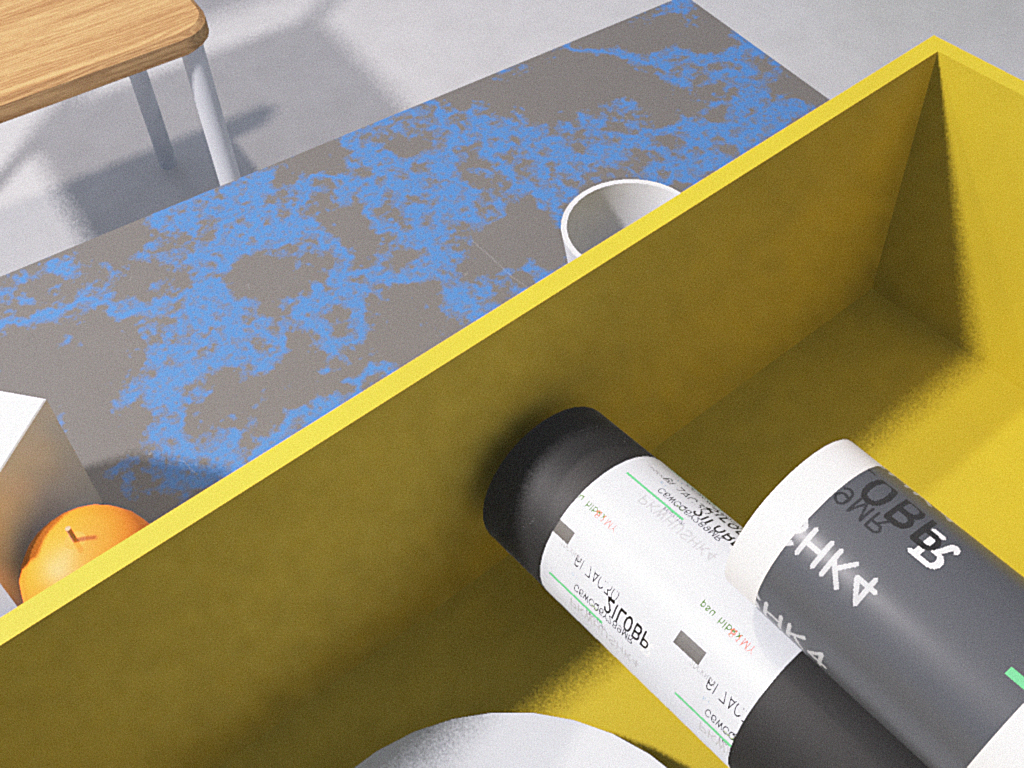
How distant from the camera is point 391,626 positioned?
0.559 meters

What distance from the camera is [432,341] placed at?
0.697m

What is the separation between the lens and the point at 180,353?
2.293ft

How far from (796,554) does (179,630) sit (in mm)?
234

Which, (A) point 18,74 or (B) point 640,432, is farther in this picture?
(A) point 18,74

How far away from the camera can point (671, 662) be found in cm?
45.1

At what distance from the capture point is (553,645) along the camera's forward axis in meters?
0.562

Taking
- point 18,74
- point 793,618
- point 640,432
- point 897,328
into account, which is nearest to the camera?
point 793,618

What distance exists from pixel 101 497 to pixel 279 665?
0.182 meters

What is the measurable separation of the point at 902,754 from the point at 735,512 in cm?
21.3

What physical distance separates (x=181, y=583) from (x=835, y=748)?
243 mm

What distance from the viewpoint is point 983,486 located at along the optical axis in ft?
2.005

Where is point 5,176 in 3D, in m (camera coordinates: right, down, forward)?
(-0.822, -0.337, 1.893)

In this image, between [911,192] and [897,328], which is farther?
[897,328]

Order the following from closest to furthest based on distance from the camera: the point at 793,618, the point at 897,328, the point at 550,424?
the point at 793,618
the point at 550,424
the point at 897,328

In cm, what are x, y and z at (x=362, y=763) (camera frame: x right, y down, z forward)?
(-6.5, 16.5, 50.6)

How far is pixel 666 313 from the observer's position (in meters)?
0.554

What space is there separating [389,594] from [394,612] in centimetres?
1.7

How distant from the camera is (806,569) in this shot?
38.5 centimetres

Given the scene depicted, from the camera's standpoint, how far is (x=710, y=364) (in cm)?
62.0

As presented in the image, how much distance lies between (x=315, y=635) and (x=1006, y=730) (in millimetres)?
290

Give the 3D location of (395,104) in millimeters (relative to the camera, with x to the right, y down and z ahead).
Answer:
(-197, -473, 1974)
